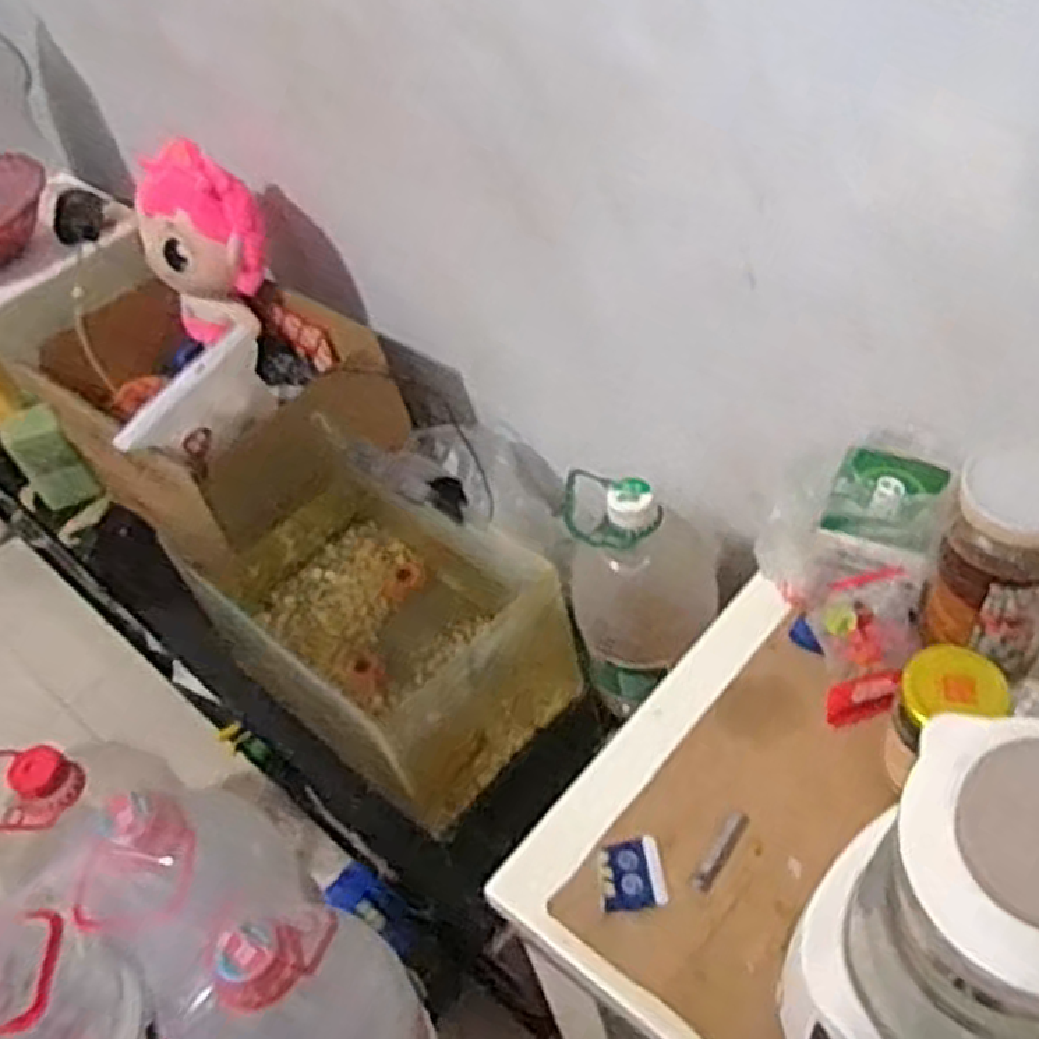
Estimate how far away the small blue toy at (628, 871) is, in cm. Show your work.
Edge pixels: (633, 837), (633, 914)
True size ≈ 4.7 cm
Apparent size = 914 - 837 = 77 px
Focal length ≈ 1050 px
Depth = focal length * true size / apparent size = 1050 * 4.7 / 77 = 64.1 cm
